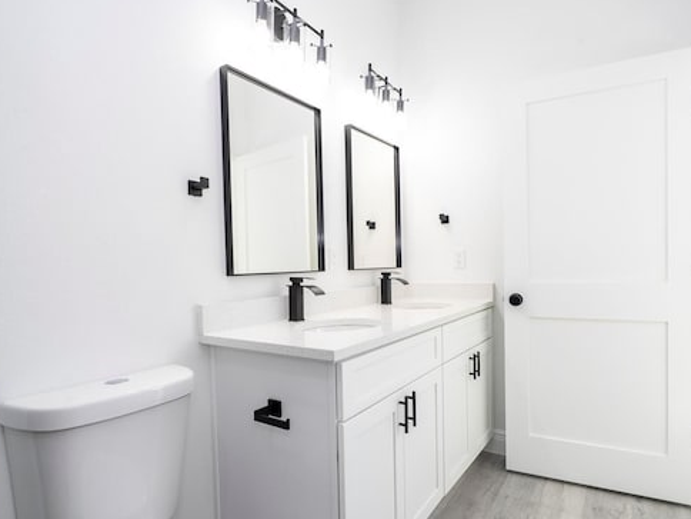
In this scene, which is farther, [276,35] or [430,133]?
[430,133]

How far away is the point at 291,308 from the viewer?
1.71 metres

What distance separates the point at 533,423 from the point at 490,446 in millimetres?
374

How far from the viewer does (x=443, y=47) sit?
2.68m

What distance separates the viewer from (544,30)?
2398mm

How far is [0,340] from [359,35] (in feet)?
7.10

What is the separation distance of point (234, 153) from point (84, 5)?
1.85ft

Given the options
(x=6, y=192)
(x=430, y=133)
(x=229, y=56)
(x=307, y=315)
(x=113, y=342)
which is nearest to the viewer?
(x=6, y=192)

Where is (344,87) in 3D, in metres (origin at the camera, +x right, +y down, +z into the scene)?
(0.00, -0.87, 2.27)

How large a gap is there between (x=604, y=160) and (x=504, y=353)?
1.05m

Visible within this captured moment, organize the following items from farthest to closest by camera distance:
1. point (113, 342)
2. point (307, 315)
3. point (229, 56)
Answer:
1. point (307, 315)
2. point (229, 56)
3. point (113, 342)

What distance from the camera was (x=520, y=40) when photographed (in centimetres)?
246

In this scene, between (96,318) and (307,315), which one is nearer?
(96,318)

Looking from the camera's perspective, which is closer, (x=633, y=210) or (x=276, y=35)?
(x=276, y=35)

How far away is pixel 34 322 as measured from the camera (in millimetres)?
1022

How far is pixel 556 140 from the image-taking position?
2127 mm

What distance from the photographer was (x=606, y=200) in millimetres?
2024

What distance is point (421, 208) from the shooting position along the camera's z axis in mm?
2714

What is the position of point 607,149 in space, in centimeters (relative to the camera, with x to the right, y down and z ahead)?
(120, -50, 202)

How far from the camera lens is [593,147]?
6.73 feet

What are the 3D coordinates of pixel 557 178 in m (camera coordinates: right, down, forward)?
(1.02, -0.39, 2.12)

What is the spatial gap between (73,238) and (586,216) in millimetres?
2050

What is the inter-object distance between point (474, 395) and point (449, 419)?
0.37 meters
